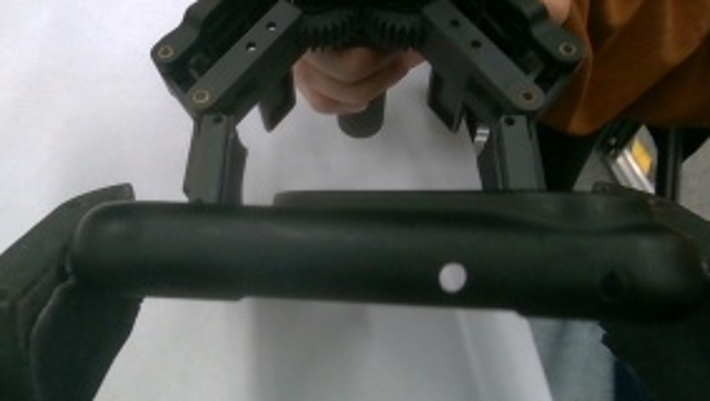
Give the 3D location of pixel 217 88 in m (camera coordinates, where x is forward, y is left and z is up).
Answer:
(0.160, 0.042, 0.034)

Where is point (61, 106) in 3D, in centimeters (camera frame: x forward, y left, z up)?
(29.0, 16.5, 5.3)

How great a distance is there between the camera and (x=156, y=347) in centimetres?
21.1

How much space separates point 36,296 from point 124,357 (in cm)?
15.7

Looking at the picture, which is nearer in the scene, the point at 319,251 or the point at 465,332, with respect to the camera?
the point at 319,251

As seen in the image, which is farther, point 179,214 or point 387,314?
point 387,314

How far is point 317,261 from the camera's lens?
0.233ft

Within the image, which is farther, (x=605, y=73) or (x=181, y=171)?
(x=605, y=73)

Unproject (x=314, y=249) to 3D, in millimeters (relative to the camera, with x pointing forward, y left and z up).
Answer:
(71, 5, -6)

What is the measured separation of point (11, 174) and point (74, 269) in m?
0.222

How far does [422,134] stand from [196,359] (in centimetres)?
19.1

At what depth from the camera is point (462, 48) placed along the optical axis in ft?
0.549

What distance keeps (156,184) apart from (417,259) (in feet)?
0.737

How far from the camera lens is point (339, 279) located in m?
0.071

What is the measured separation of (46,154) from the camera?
0.265m

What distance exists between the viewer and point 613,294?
7.0cm

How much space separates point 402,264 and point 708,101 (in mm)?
382

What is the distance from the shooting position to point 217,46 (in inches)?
6.94

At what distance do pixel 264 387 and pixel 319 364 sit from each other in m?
0.024

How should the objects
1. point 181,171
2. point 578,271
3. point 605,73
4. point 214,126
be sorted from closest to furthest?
point 578,271, point 214,126, point 181,171, point 605,73

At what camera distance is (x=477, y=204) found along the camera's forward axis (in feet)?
0.244

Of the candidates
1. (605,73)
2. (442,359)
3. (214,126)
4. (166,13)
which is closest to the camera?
(214,126)

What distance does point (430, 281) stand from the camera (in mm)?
71
